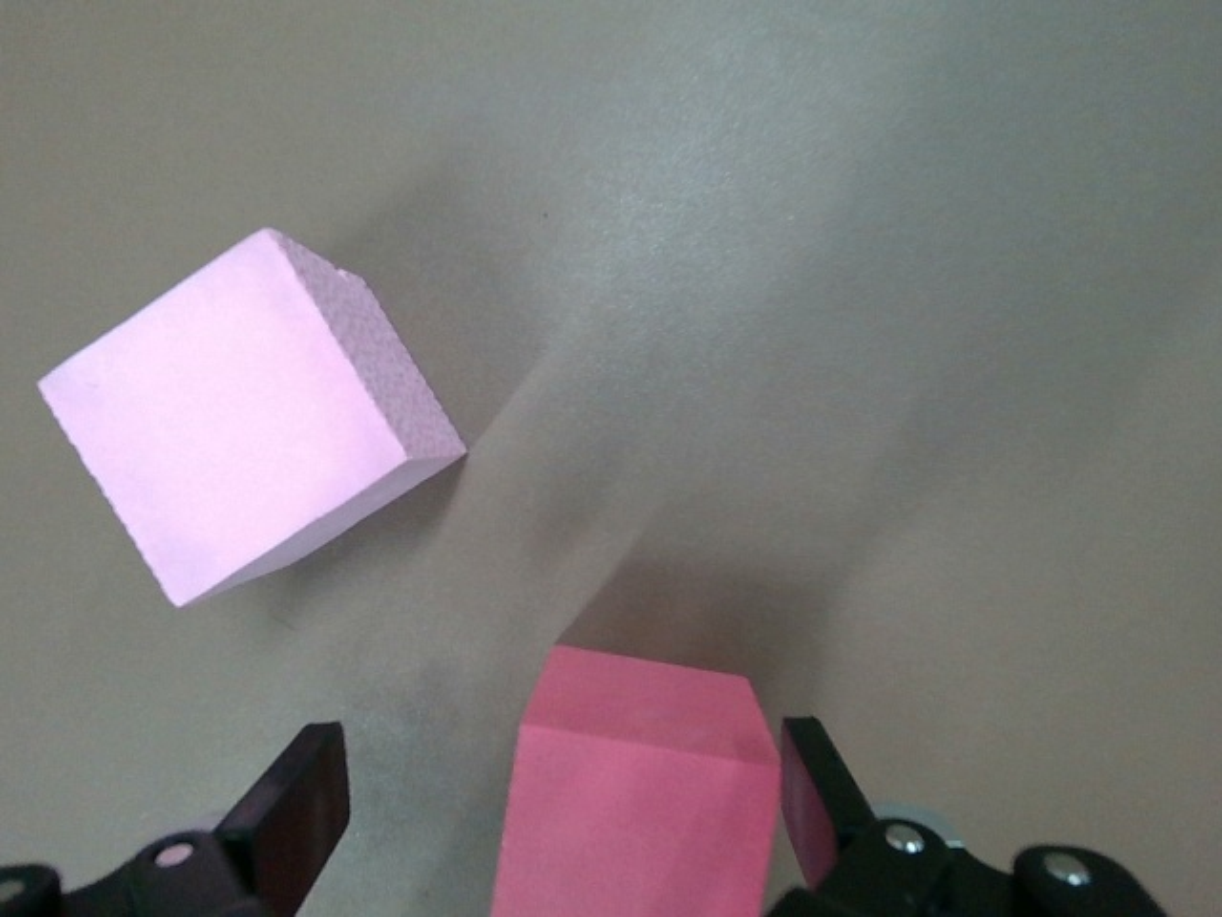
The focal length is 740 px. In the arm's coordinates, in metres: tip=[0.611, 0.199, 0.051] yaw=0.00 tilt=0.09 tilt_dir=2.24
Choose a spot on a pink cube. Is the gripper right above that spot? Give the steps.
Pink cube: at (256, 409)
Where the gripper would land: (568, 725)
Gap right in the image ≈ -0.066 m
Gap up in the image ≈ 0.072 m
Image right, in the arm's axes = (cos(yaw), sin(yaw)) = (cos(0.00), sin(0.00)) = (1.000, 0.000)
Image up, in the arm's axes = (-sin(yaw), cos(yaw)) = (0.000, 1.000)
Move = gap right × image right + gap up × image up = -0.066 × (1.000, 0.000) + 0.072 × (0.000, 1.000) = (-0.066, 0.072) m
New position = tip + move = (0.611, 0.199) + (-0.066, 0.072) = (0.545, 0.271) m
Length of the move = √((-0.066)² + 0.072²) = 0.098 m
Lined up (within 0.02 m)? 0.098 ≥ 0.02, so no
